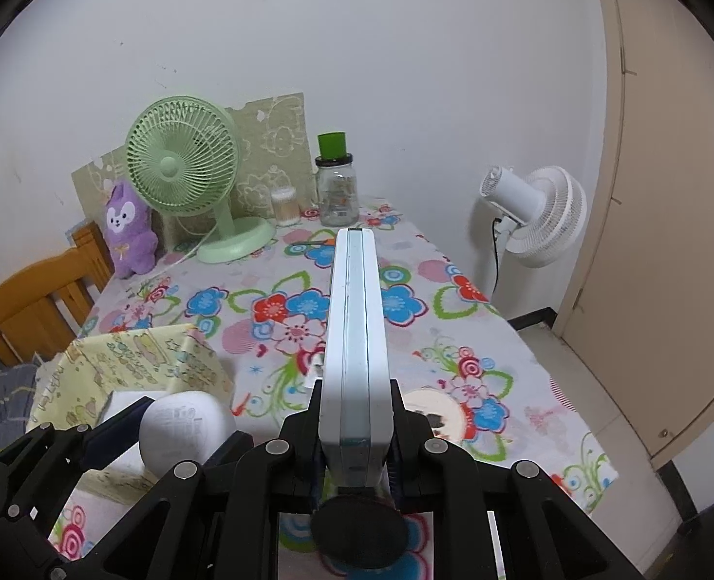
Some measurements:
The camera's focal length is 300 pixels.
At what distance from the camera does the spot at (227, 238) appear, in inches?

22.0

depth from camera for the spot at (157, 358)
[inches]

9.8

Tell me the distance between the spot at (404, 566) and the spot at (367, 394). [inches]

7.3

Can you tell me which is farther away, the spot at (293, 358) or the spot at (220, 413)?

spot at (293, 358)

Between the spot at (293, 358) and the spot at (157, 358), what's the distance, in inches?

6.0

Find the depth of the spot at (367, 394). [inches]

3.2

